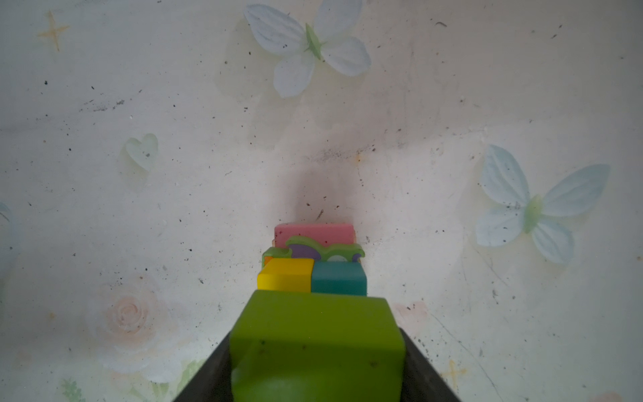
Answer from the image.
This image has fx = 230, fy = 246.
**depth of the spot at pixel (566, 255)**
Roughly 7.9 inches.

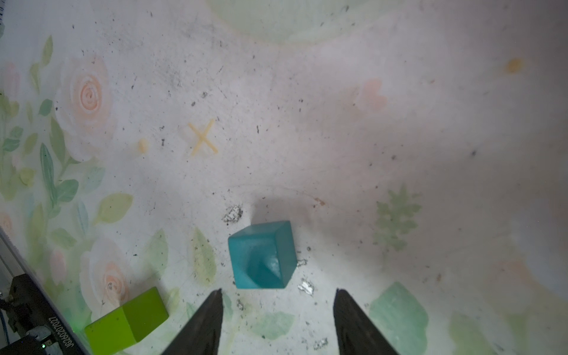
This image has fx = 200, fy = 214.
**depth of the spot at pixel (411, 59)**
Roughly 4.1 inches.

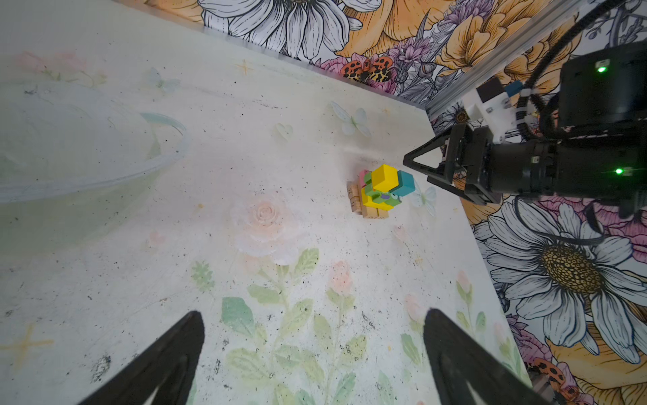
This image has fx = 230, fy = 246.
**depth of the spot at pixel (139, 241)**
Roughly 10.1 inches.

